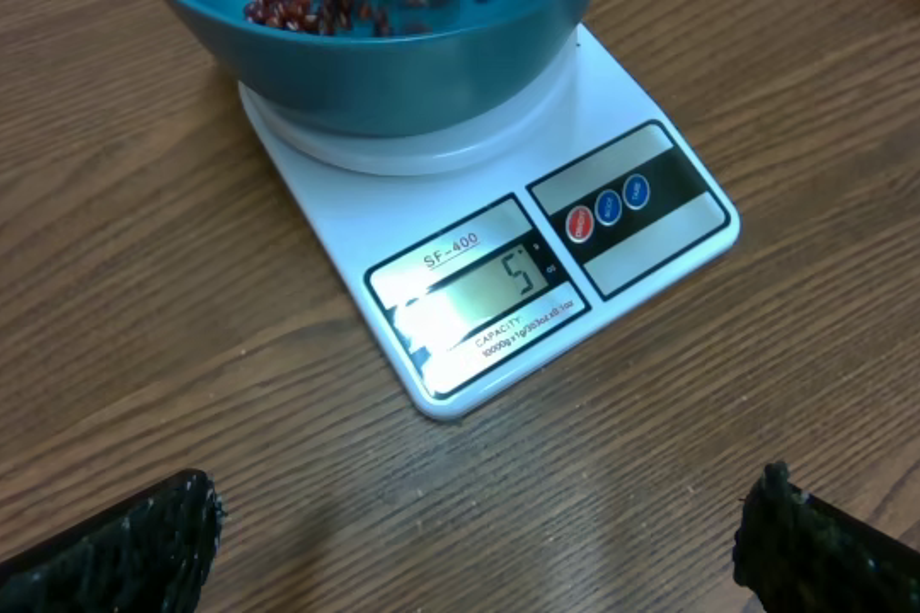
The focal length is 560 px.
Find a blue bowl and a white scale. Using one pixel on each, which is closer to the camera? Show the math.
Blue bowl: at (402, 85), depth ≈ 16.0 cm
White scale: at (511, 223), depth ≈ 21.4 cm
Compare the depths: 16.0 < 21.4
Closer to the camera: blue bowl
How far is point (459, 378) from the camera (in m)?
0.196
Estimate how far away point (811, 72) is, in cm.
27.6
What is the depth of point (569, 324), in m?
0.206
